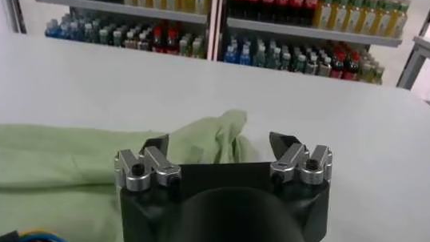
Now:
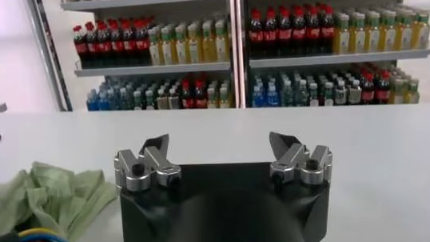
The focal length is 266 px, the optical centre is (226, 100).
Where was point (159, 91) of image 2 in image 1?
[128, 34]
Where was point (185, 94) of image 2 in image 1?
[156, 42]
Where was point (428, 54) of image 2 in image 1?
[398, 44]
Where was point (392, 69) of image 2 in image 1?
[363, 53]
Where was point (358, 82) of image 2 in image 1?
[330, 59]
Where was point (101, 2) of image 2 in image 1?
out of view
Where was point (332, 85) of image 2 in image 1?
[304, 58]
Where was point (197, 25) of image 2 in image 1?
out of view
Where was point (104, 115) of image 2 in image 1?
[56, 45]
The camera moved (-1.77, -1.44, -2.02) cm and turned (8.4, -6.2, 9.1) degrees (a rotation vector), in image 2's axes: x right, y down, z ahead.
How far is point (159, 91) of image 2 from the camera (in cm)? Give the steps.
Same point in image 1: (128, 34)
Lens distortion: small
Without the rotation = (128, 34) rotated by (-8.4, 6.2, -9.1) degrees = (156, 89)
Shift in x = 156 - 159 = -3 px, too small to triangulate
Estimated depth: about 152.4 cm
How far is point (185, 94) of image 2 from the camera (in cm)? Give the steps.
Same point in image 1: (156, 42)
Lens distortion: small
Without the rotation = (156, 42) rotated by (-8.4, 6.2, -9.1) degrees = (182, 92)
Shift in x = 182 - 185 = -3 px, too small to triangulate
Estimated depth: about 149.7 cm
